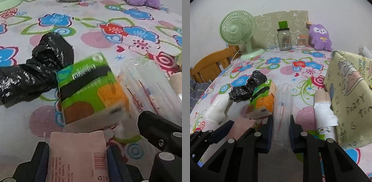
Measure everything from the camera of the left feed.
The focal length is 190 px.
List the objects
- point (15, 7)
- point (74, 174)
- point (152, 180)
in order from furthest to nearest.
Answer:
1. point (15, 7)
2. point (74, 174)
3. point (152, 180)

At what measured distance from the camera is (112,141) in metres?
0.160

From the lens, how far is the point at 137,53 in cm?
28.5

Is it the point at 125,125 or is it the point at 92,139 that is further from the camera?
the point at 125,125

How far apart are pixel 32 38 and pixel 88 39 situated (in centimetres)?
9.3

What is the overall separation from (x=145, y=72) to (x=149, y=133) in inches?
2.38

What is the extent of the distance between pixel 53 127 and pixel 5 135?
0.146 feet

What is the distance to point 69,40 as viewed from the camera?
11.71 inches

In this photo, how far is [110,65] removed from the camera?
0.250 metres

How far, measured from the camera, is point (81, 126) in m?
0.150

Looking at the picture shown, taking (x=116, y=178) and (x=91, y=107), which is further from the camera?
(x=91, y=107)

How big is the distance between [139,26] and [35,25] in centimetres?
21.9

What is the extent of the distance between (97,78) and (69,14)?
0.300m

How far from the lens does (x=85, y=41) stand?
297 mm

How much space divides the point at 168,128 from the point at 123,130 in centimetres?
6.8

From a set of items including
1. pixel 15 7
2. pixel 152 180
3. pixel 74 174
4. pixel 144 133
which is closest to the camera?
pixel 152 180

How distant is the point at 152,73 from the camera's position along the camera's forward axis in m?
0.155

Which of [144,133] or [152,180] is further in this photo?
[144,133]

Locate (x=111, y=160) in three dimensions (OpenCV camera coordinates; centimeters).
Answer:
(1.2, 3.9, 10.3)

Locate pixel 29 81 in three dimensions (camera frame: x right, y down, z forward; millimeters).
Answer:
(-60, -9, 179)

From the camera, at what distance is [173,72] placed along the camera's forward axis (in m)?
0.257

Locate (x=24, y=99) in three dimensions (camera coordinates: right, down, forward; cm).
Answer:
(-7.0, 0.8, 18.9)

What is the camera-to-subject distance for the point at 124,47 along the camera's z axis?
294mm
